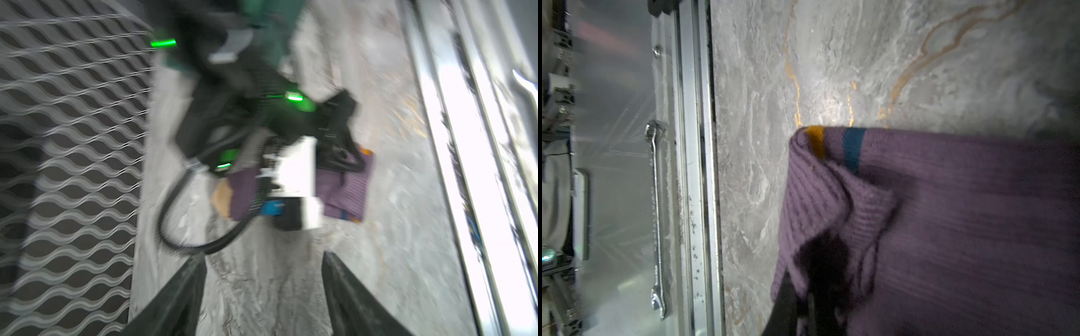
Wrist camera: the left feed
Along the tool axis, the sock at (343, 191) sits beyond the tool tip by 0.153m.
For the fingers to line up with the sock at (343, 191), the hand should shift 0.112m right.
